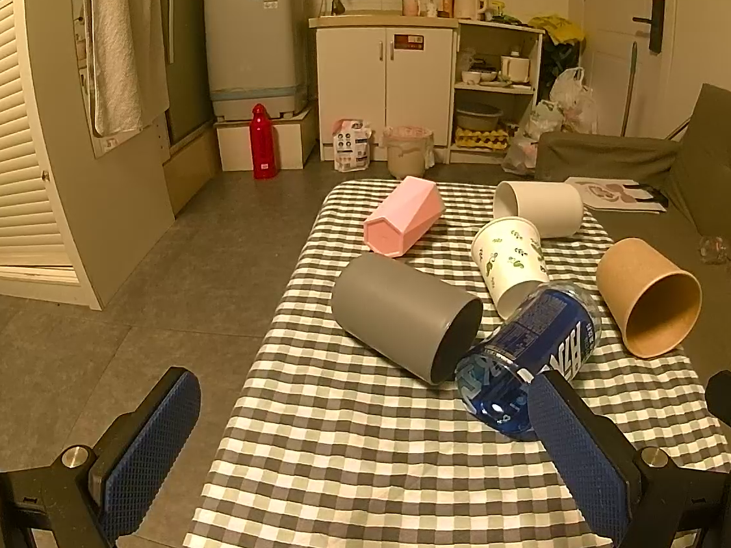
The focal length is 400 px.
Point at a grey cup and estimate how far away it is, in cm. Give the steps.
Pixel: (422, 322)
Edges: (380, 353), (426, 273)
Size in pixels = sqrt((426 - 380)**2 + (353 - 273)**2) = 92 px
Real size ~ 6.5 cm
Distance = focal length * real size / size in pixels = 400 * 6.5 / 92 = 28.3 cm
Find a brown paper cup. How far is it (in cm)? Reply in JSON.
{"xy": [654, 299], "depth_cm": 32.0}
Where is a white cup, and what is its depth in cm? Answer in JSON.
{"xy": [505, 249], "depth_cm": 33.8}
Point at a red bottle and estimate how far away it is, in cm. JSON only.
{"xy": [264, 152], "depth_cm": 191.9}
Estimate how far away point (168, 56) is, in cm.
143.3
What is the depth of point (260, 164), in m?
1.947
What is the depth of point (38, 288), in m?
1.087
